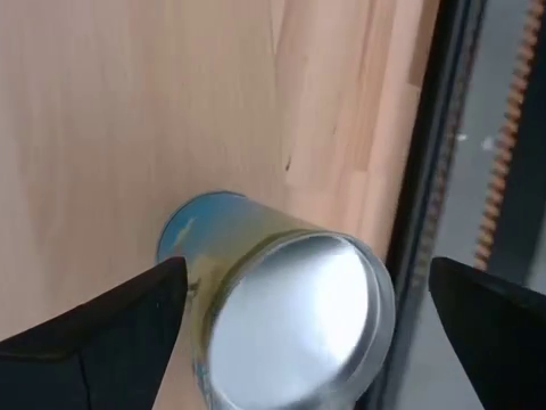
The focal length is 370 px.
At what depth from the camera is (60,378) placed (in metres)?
0.053

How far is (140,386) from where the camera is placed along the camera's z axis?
78 millimetres

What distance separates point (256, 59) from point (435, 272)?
14.3 cm

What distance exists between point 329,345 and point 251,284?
0.043 metres

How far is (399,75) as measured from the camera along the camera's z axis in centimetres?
29.3

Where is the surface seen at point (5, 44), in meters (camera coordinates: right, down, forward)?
(-0.108, -0.065, 0.151)

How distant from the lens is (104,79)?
167 millimetres

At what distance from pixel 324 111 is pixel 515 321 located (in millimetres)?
215

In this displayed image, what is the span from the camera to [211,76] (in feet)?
0.612

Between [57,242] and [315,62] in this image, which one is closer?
[57,242]

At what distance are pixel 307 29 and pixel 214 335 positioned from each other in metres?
0.215

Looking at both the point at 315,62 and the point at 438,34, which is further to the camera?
the point at 438,34

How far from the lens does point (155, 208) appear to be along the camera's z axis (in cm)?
18.6

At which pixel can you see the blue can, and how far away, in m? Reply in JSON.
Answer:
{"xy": [282, 297], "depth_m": 0.129}

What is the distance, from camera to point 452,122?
300 mm

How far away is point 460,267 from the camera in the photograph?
0.313 feet

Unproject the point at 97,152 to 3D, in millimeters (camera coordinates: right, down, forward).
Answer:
(-81, -24, 171)

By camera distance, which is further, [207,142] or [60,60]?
[207,142]
